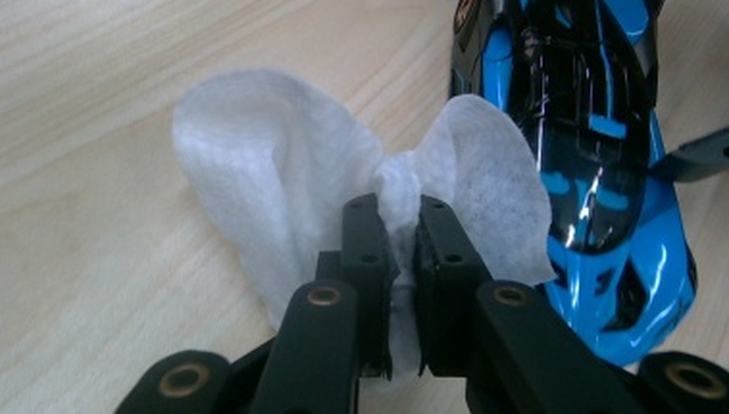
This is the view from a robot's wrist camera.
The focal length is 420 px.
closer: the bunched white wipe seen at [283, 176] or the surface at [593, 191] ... the bunched white wipe seen at [283, 176]
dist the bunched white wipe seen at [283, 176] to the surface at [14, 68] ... 8.9 cm
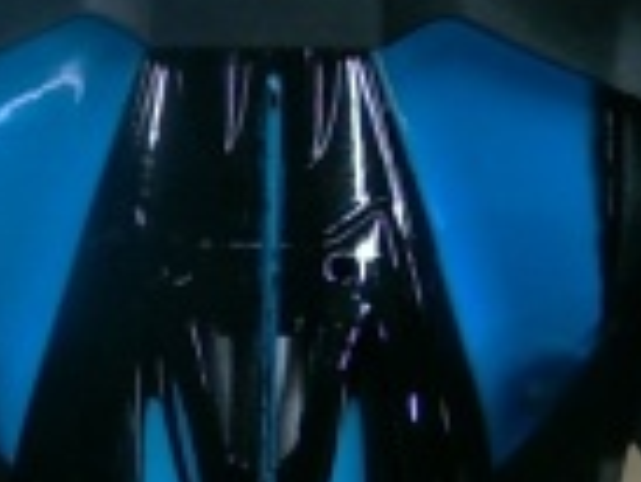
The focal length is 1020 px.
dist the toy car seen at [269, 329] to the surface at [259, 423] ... 0.7 cm
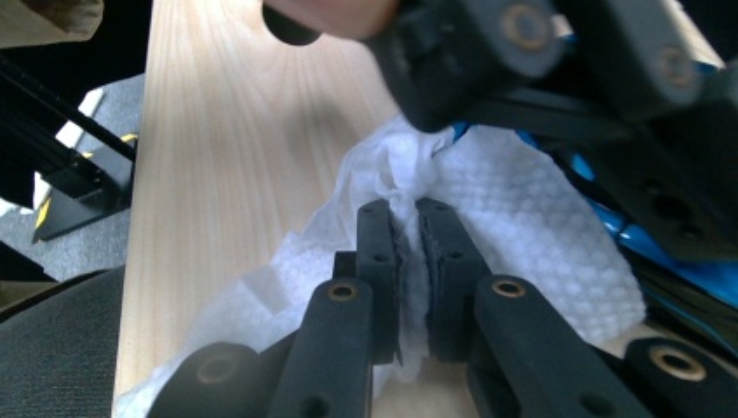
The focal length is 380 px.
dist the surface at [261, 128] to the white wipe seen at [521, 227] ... 12.6 cm
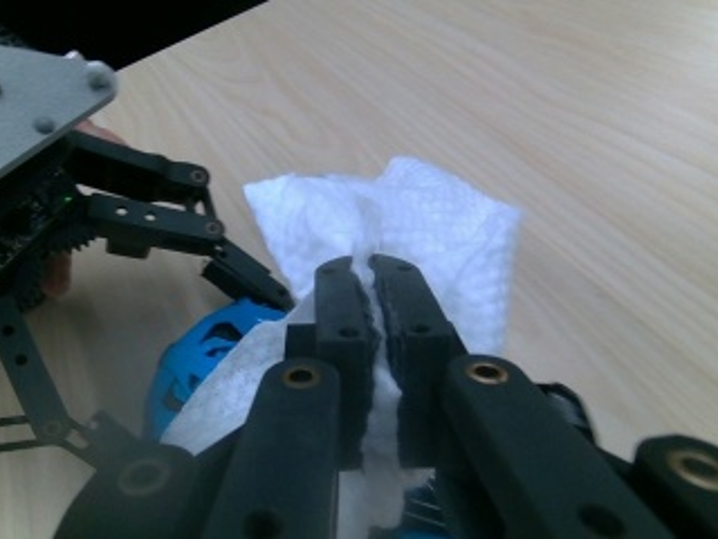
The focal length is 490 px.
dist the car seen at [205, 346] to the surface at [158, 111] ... 22.1 cm
